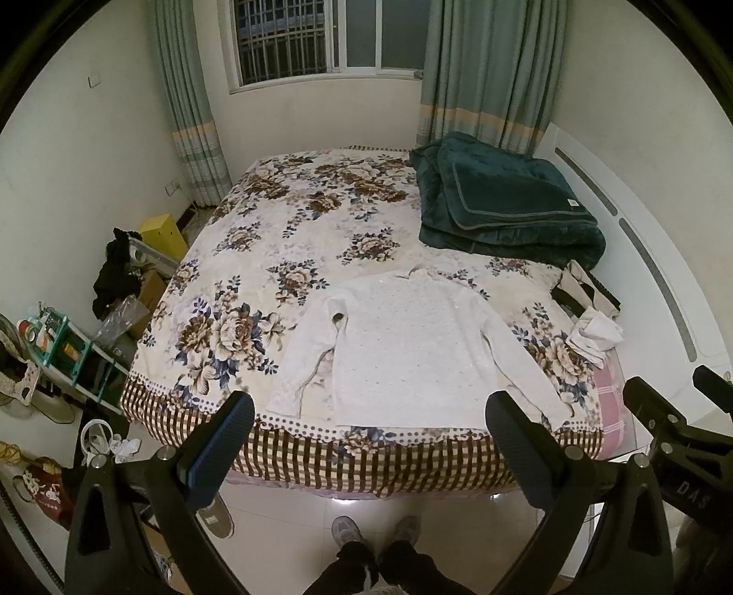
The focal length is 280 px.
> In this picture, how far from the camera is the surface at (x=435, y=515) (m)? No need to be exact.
About 0.86m.
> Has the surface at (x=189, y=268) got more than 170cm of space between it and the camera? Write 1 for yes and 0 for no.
0
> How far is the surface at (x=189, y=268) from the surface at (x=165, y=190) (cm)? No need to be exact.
Roughly 124cm in a straight line.
